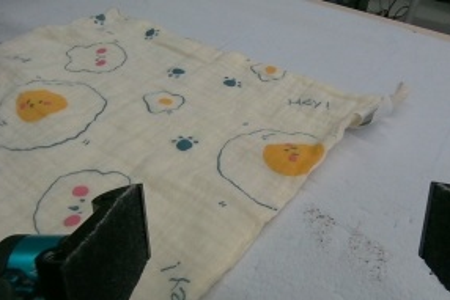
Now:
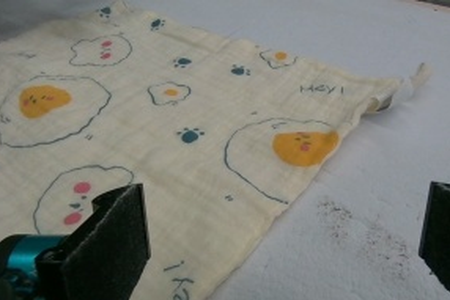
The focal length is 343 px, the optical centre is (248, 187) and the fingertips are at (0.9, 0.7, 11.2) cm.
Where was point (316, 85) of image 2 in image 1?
[303, 99]
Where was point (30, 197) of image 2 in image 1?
[29, 199]
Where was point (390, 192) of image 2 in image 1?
[371, 201]
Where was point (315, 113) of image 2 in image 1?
[302, 126]
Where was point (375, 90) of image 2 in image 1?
[358, 106]
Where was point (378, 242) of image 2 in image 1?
[359, 247]
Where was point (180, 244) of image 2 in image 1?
[176, 246]
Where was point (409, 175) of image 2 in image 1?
[388, 186]
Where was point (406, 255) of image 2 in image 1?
[384, 259]
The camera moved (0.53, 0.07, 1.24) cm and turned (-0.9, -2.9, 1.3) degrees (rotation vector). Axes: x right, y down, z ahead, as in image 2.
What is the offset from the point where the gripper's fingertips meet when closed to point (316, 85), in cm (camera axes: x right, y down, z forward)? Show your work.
Same point in image 1: (303, 99)
Lens distortion: small
Corrected for the turn = (303, 99) rotated by (0.9, 2.9, -1.3) degrees = (319, 91)
Disparity in y = 91 - 85 = 6 px, too small to triangulate
Estimated depth ≈ 24.7 cm
Right of the camera = (x - centre x) * depth / focal length = (316 - 248) * 24.7 / 343 = 4.9 cm
Down from the camera = (y - centre y) * depth / focal length = (85 - 187) * 24.7 / 343 = -7.3 cm
From the fingertips = (right, down, depth) - fingertips = (4.9, -7.3, 24.7) - (0.9, 0.7, 11.2) = (4.0, -8.0, 13.5) cm
Between the fingers? no
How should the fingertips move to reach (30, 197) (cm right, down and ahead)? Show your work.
Same point in image 1: (29, 199)
Lens distortion: small
Corrected for the turn = (29, 199) rotated by (0.9, 2.9, -1.3) degrees = (53, 198)
Disparity in x = 53 - 30 = 23 px
Pixels from centre = 53 - 248 = -195 px
Depth = (focal length * move right - pixels from centre * move ahead) / disparity = (343 * 0.53 - (-195) * 1.24) / 23 = (181.79 - (-241.8)) / 23 = 423.59 / 23 = 18.4 cm
Right of the camera = (x - centre x) * depth / focal length = (30 - 248) * 18.4 / 343 = -11.7 cm
Down from the camera = (y - centre y) * depth / focal length = (197 - 187) * 18.4 / 343 = 0.5 cm
From the fingertips = (right, down, depth) - fingertips = (-11.7, 0.5, 18.4) - (0.9, 0.7, 11.2) = (-12.6, -0.2, 7.2) cm
Between the fingers? no
